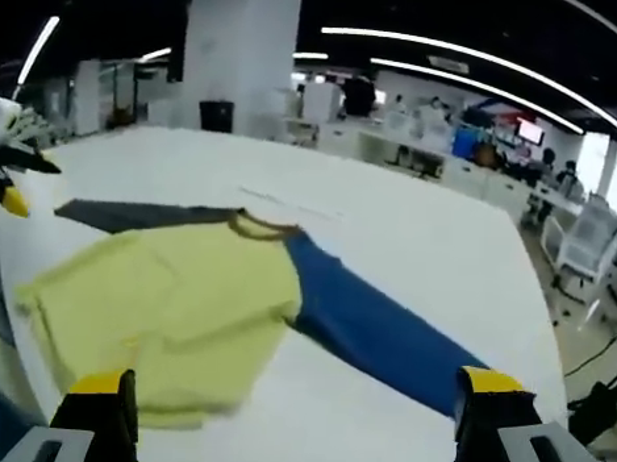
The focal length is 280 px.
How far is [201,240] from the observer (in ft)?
1.422

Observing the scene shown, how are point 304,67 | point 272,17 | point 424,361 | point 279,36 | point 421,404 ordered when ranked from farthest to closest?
1. point 304,67
2. point 279,36
3. point 272,17
4. point 424,361
5. point 421,404

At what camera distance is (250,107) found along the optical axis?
9.620 ft

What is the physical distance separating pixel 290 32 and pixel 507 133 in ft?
21.930

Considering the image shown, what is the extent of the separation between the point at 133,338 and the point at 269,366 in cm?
15.1

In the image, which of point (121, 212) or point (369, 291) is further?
point (121, 212)

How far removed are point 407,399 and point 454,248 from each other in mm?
394

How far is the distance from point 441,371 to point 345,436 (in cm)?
13.4

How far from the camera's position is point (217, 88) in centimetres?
279.5

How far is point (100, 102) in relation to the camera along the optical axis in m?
5.106

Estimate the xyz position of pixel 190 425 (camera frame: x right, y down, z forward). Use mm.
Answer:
(-97, 161, 175)

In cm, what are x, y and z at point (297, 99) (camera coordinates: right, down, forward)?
(-9.9, -139.9, 273.0)

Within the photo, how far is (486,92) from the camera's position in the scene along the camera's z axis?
603.8cm

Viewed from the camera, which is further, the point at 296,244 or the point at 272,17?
the point at 272,17

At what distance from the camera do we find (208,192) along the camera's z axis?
0.630 meters

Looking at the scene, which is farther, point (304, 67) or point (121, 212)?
point (304, 67)

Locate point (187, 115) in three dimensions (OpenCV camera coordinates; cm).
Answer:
(-149.0, -147.9, 305.6)

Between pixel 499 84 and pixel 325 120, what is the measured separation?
5.849m

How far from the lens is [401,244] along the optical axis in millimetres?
517

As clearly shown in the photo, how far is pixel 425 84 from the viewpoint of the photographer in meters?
6.733

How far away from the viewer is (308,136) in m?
3.812

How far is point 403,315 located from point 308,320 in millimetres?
128

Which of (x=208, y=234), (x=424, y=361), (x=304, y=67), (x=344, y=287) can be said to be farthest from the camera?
(x=304, y=67)
